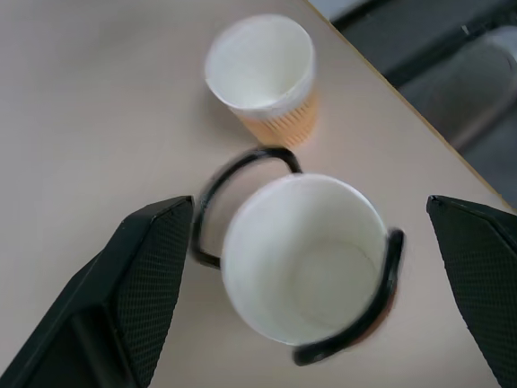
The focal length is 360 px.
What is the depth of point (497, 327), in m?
0.072
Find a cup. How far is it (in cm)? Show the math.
Pixel: (260, 62)
Opposite edges: (227, 29), (315, 120)
Size in the image = √((315 − 227)² + (120 − 29)²) = 127 px
Actual size ≈ 9.2 cm
Distance = focal length × actual size ÷ size in the image = 360 × 9.2 ÷ 127 = 26.1 cm
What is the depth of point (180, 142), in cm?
31.5
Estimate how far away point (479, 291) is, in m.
0.079
